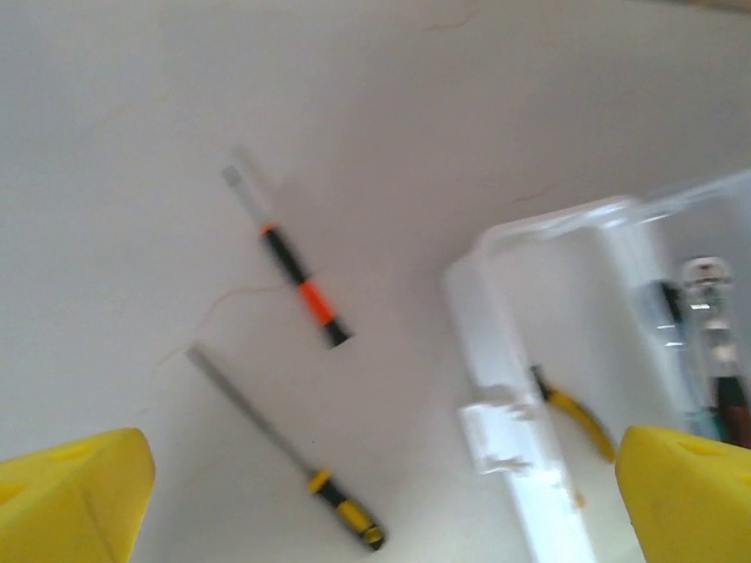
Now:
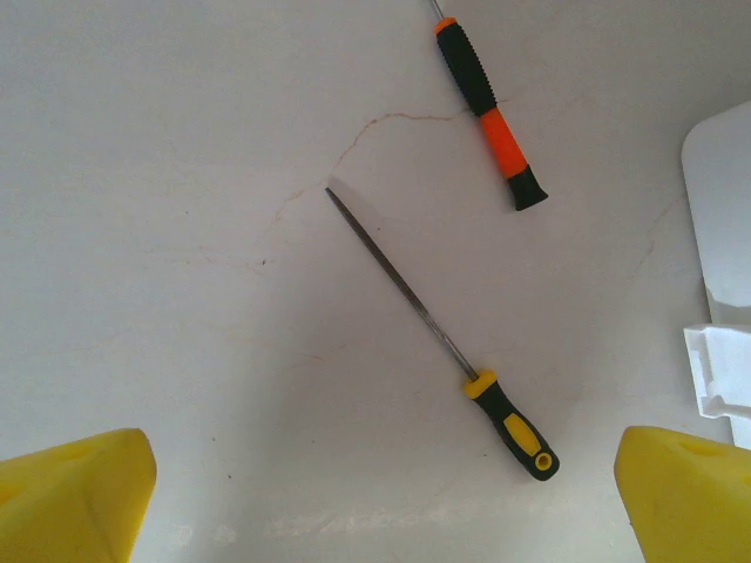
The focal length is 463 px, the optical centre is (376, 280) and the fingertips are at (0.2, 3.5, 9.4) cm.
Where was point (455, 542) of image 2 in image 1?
out of view
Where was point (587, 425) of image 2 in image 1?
[407, 498]
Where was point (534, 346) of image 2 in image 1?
[359, 444]
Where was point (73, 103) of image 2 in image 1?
out of view
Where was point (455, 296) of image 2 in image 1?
[294, 415]
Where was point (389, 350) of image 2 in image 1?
[246, 464]
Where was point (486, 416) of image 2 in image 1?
[328, 505]
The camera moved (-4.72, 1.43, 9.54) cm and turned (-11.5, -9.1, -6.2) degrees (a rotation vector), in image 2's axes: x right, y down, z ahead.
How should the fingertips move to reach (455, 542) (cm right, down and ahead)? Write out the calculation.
Same point in image 1: out of view, so can't triangulate
Depth ≈ 22.4 cm
Right of the camera = (x - centre x) × depth / focal length = (455 - 376) × 22.4 / 463 = 3.8 cm
Down from the camera = (y - centre y) × depth / focal length = (542 - 280) × 22.4 / 463 = 12.7 cm
From the fingertips = (right, down, depth) - fingertips = (3.8, 12.7, 22.4) - (0.2, 3.5, 9.4) = (3.6, 9.2, 13.0) cm
Between the fingers? no
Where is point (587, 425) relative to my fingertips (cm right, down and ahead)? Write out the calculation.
Same point in image 1: (407, 498)
Lens distortion: small
With the camera's turn undone = (407, 498) rotated by (11.5, 9.1, 6.2) degrees = (460, 402)
Disparity in x = 460 - 587 = -127 px
Pixels from centre = 460 - 376 = 84 px
Depth = (focal length × move right - pixels from centre × move ahead) / disparity = (463 × (-4.72) - 84 × 9.54) / (-127) = (-2185.36 - 801.36) / (-127) = -2986.72 / (-127) = 23.5 cm
Right of the camera = (x - centre x) × depth / focal length = (587 - 376) × 23.5 / 463 = 10.7 cm
Down from the camera = (y - centre y) × depth / focal length = (425 - 280) × 23.5 / 463 = 7.4 cm
From the fingertips = (right, down, depth) - fingertips = (10.7, 7.4, 23.5) - (0.2, 3.5, 9.4) = (10.5, 3.9, 14.1) cm
Between the fingers? no
